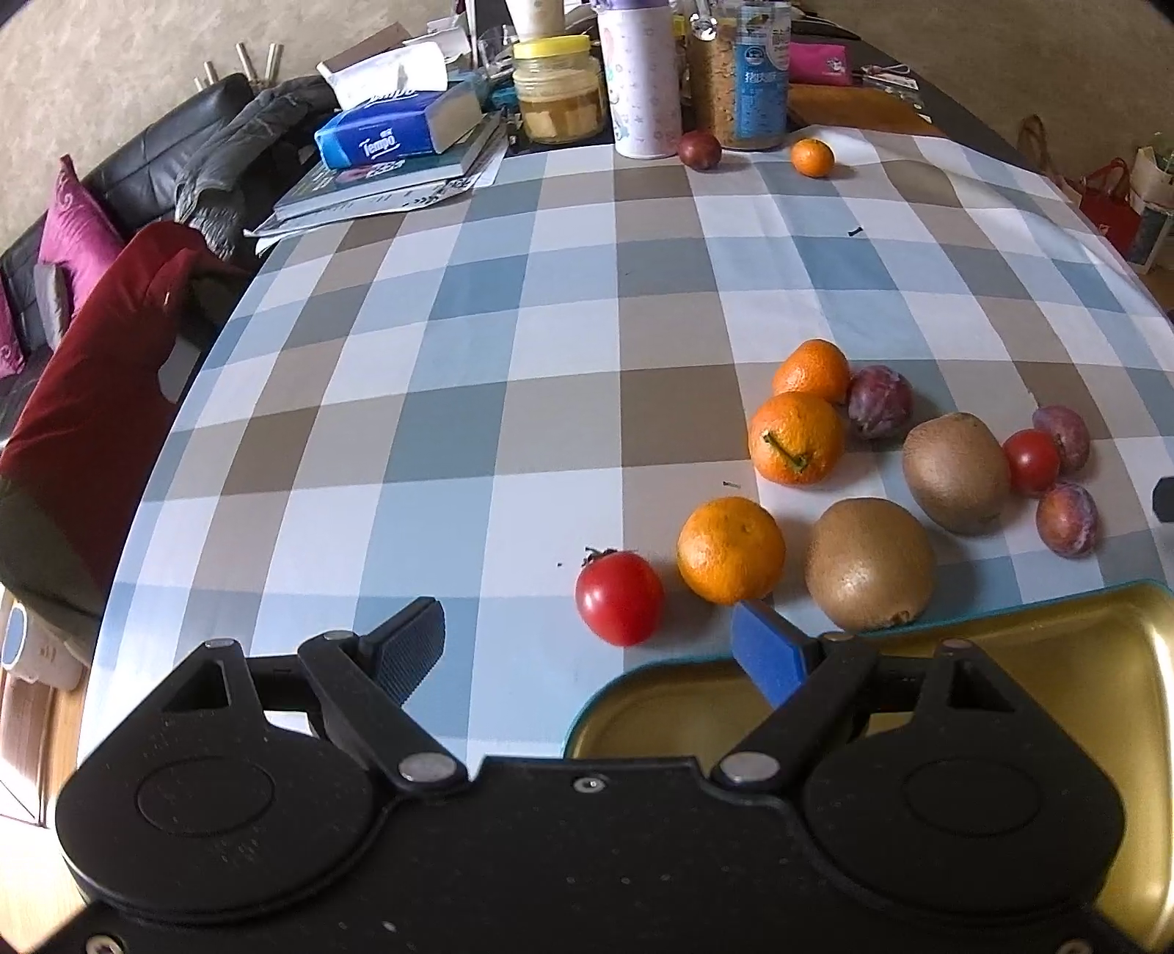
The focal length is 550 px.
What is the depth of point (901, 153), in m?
0.397
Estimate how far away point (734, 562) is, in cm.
19.7
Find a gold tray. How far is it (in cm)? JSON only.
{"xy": [698, 704], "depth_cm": 19.6}
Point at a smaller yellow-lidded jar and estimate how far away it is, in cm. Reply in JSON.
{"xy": [556, 71], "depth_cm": 41.3}
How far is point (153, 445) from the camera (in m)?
0.382
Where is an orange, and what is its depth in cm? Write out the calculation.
Position in the image: (731, 551)
Opposite edges: (677, 550), (784, 550)
Size in the image = 784 - 677 = 107 px
Physical size ≈ 4.2 cm
Distance from the camera = focal length × physical size / size in the image = 550 × 4.2 / 107 = 21.6 cm
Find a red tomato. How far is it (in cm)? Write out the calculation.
Position in the image: (617, 588)
Opposite edges: (609, 643), (628, 551)
Size in the image = √((628 - 609)² + (643 - 551)²) = 94 px
Physical size ≈ 3.6 cm
Distance from the camera = focal length × physical size / size in the image = 550 × 3.6 / 94 = 21.1 cm
